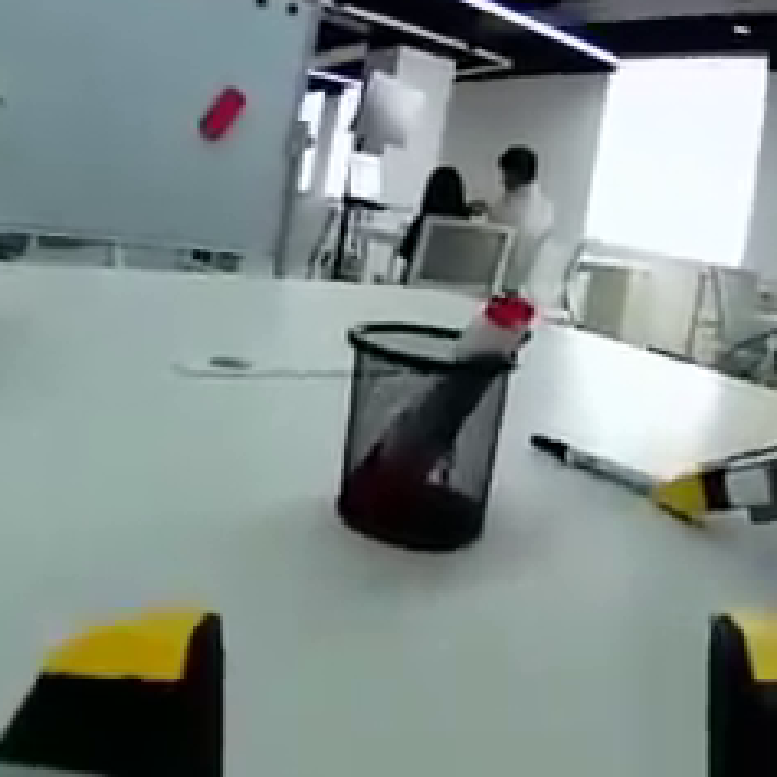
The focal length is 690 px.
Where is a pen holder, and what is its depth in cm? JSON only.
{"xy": [421, 427], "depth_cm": 32.7}
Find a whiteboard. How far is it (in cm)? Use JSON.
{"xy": [109, 50], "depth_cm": 119.1}
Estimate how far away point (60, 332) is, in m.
0.607
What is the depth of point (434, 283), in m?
3.101
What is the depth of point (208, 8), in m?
1.287
